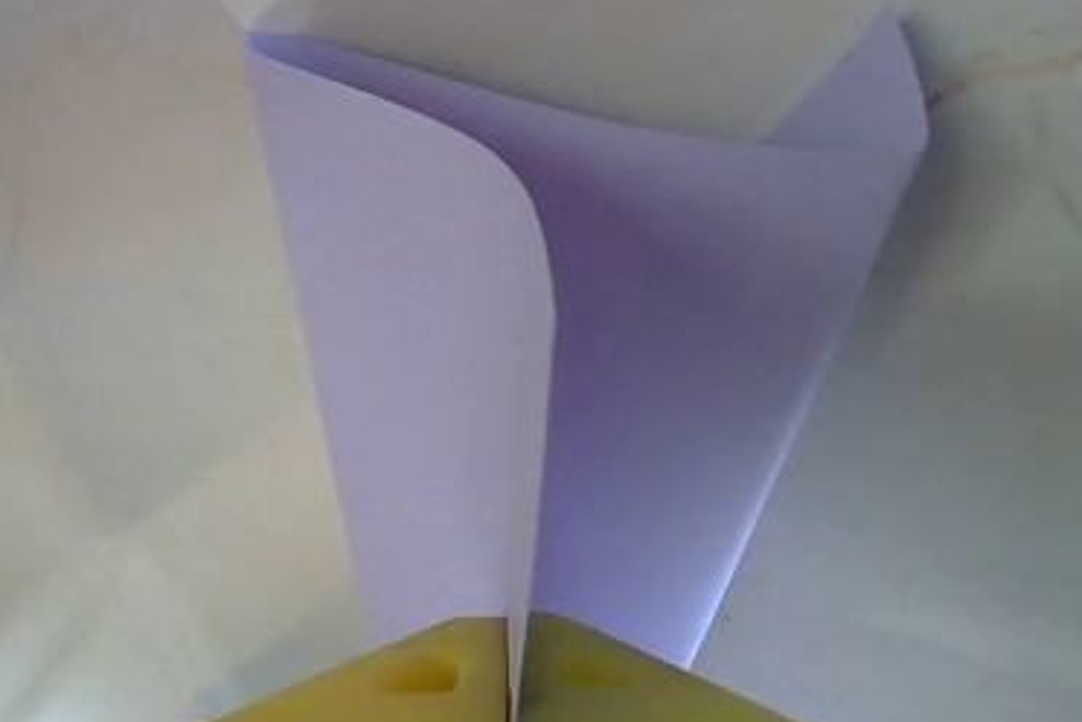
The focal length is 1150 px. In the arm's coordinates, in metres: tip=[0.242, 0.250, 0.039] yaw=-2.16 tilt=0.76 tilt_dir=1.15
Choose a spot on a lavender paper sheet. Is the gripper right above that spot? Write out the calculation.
Lavender paper sheet: pixel (574, 318)
Going straight down, the gripper lands at: (688, 519)
Error right in the picture ≈ -0.015 m
Error up in the picture ≈ 0.017 m
Picture right, in the arm's axes = (cos(yaw), sin(yaw)) = (cos(-2.16), sin(-2.16)) = (-0.556, -0.831)
Picture up, in the arm's axes = (-sin(yaw), cos(yaw)) = (0.831, -0.556)
Move = error right × picture right + error up × picture up = -0.015 × (-0.556, -0.831) + 0.017 × (0.831, -0.556) = (0.022, 0.003) m
Goal = tip + move = (0.242, 0.250) + (0.022, 0.003) = (0.264, 0.253) m
Distance to move = √(0.022² + 0.003²) = 0.022 m
Lined up (within 0.02 m)? 0.022 ≥ 0.02, so no
